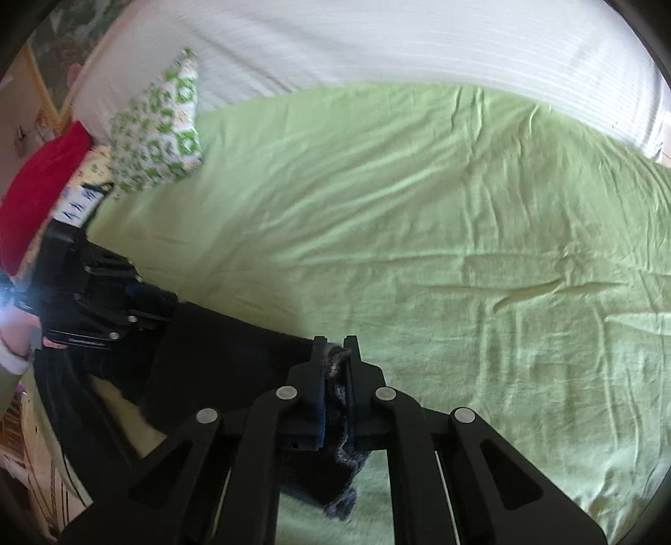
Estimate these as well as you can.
Depth of the surface at (243,174) from the viewer, in inches? Answer in JSON. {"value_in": 12.2}
what is distance of the surface at (251,252) to the camera
In inches, please. Answer in JSON. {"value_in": 9.2}
I'd like the distance from the camera to the surface at (355,165). In inches, please. Answer in JSON. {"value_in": 9.7}
If I'm looking through this camera, how far away is the surface at (445,455), in inches? Answer in JSON. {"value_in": 2.4}
What's the spatial distance between the surface at (215,390) and the surface at (243,174), in inches? Answer in JSON. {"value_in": 10.7}
What's the range from the camera to the surface at (215,390), in inches? Answer in JSON. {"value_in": 5.7}
